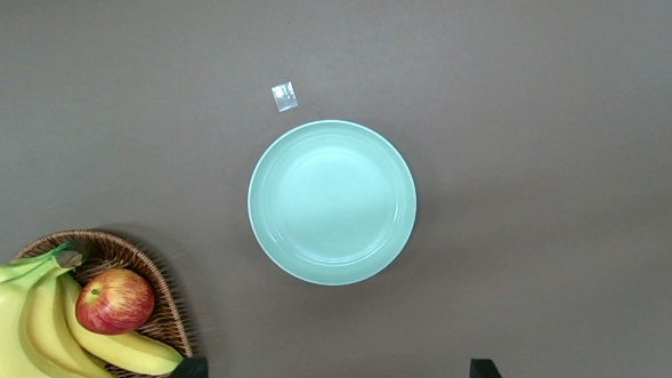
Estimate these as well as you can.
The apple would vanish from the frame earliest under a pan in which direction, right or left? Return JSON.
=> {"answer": "right"}
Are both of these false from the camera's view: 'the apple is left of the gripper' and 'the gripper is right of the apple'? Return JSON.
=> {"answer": "no"}
